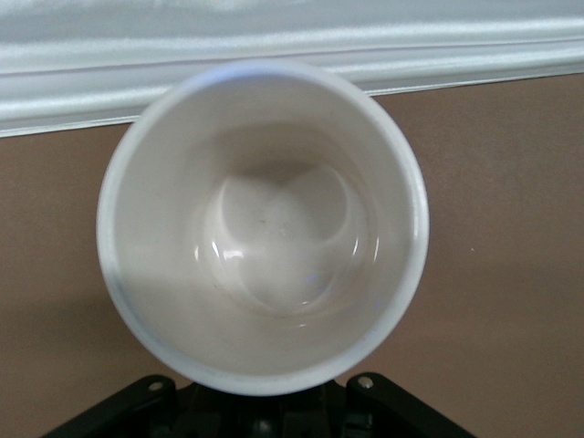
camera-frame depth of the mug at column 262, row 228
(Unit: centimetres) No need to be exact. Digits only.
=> 19
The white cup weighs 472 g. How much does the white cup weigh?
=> The white cup weighs 472 g.
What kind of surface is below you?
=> A plain brown surface
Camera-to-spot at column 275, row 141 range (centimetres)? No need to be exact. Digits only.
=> 16
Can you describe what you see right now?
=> I'm looking down into an empty, round white cup on a brown surface, with shiny pale fabric behind it and black gripper fingers at the bottom edge.
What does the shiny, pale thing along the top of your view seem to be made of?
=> It looks like a smooth, satiny fabric.
